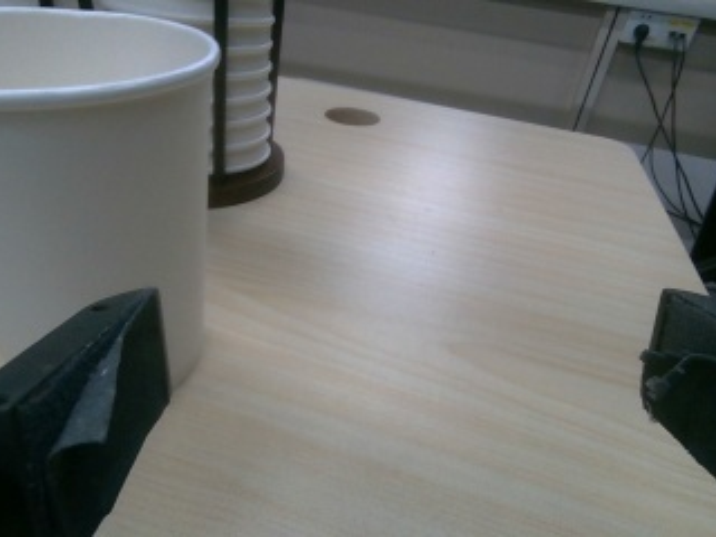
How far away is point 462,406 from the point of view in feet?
0.559

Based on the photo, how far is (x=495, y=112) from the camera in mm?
1563

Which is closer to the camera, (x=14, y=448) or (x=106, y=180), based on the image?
(x=14, y=448)

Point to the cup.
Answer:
[52, 168]

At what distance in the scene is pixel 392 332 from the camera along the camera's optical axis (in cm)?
19.9

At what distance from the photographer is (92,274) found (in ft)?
0.395

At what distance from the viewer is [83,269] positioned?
0.389 ft

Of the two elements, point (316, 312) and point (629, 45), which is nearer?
point (316, 312)

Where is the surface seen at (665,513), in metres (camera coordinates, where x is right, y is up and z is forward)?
(0.090, -0.072, 0.142)

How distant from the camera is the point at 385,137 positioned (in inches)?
15.33

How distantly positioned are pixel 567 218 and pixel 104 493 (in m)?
0.284

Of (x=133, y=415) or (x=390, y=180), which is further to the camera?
(x=390, y=180)

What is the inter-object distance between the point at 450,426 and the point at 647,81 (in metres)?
1.573

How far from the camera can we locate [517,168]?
14.00 inches

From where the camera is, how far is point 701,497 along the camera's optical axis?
14.7 cm

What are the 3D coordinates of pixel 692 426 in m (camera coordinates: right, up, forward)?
(0.055, -0.026, 0.079)

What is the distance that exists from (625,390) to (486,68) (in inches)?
59.22
